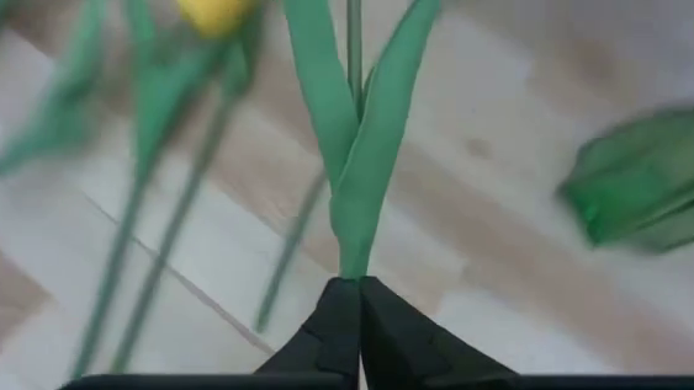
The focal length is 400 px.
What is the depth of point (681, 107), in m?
0.226
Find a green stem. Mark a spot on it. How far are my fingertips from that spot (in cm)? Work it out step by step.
Where the fingertips would meet: pixel (358, 291), depth ≈ 10.9 cm
Green stem: pixel (284, 270), depth ≈ 19.2 cm
Forward = object depth - fingertip depth = 19.2 - 10.9 = 8.3 cm
Right of the fingertips ≈ -2.7 cm
Down from the fingertips ≈ 0.4 cm
Distance = √(forward² + right² + down²) = √(8.3² + (-2.7)² + 0.4²) = 8.7 cm
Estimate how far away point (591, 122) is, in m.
0.221
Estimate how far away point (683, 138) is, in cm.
16.7
